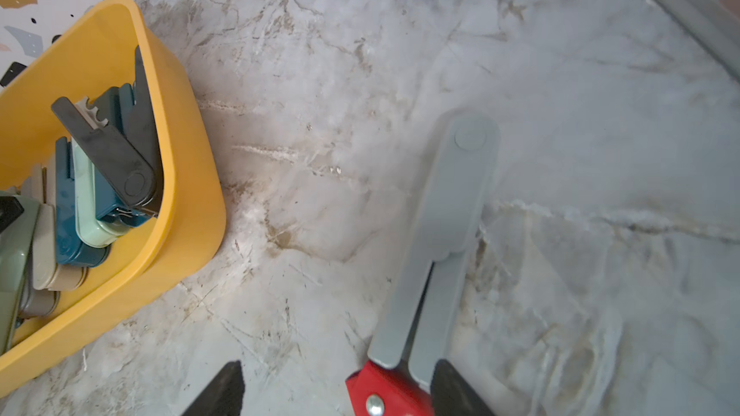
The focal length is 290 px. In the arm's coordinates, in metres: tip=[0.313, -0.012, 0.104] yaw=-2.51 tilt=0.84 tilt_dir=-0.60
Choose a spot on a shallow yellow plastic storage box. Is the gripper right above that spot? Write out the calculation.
Shallow yellow plastic storage box: pixel (164, 261)
Spot straight below the gripper: (382, 353)
Offset right in the image ≈ -0.129 m
Offset up in the image ≈ 0.047 m
Image right, in the arm's axes = (cos(yaw), sin(yaw)) = (cos(-2.51), sin(-2.51)) = (-0.807, -0.590)
Image up, in the arm's axes = (-sin(yaw), cos(yaw)) = (0.590, -0.807)
Move = offset right × image right + offset up × image up = -0.129 × (-0.807, -0.590) + 0.047 × (0.590, -0.807) = (0.132, 0.038) m
Goal = tip + move = (0.313, -0.012) + (0.132, 0.038) = (0.445, 0.026) m
Length of the move = √(0.132² + 0.038²) = 0.137 m
Lined up (within 0.02 m)? 0.137 ≥ 0.02, so no
